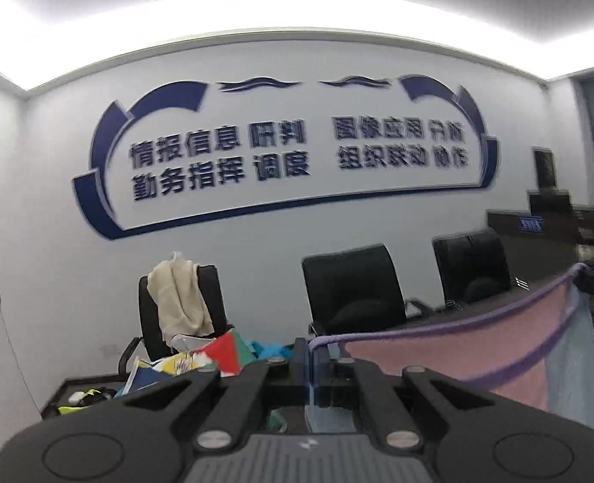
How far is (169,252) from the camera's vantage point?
230.8 cm

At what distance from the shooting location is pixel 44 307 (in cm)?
206.2

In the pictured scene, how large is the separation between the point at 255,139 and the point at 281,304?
4.270 ft

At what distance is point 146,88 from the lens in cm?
217.5

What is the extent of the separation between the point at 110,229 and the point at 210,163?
94.2 centimetres

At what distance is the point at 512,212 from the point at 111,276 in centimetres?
352.0

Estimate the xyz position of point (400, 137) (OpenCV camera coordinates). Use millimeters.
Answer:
(897, -926, 2626)

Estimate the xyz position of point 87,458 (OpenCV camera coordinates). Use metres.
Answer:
(-0.043, 0.041, 0.042)

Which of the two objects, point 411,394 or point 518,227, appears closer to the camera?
point 411,394

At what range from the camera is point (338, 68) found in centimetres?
247.0

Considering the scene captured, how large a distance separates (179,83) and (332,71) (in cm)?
126.1

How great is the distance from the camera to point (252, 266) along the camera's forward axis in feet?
8.016

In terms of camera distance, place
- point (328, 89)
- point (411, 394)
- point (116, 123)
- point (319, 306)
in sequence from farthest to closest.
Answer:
1. point (328, 89)
2. point (116, 123)
3. point (319, 306)
4. point (411, 394)

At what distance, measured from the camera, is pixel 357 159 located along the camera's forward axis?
2564mm

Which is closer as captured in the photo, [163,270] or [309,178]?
[163,270]

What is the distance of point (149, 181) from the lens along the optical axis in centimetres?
224.6

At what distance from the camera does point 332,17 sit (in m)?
2.311

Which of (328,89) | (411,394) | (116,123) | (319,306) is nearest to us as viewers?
(411,394)

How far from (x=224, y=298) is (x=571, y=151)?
14.241 feet

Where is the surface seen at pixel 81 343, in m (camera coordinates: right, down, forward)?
(-1.818, 0.801, 2.148)

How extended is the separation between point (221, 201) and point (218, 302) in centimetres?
95.2

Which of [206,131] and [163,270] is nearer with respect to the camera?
[163,270]

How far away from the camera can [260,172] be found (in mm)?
2418
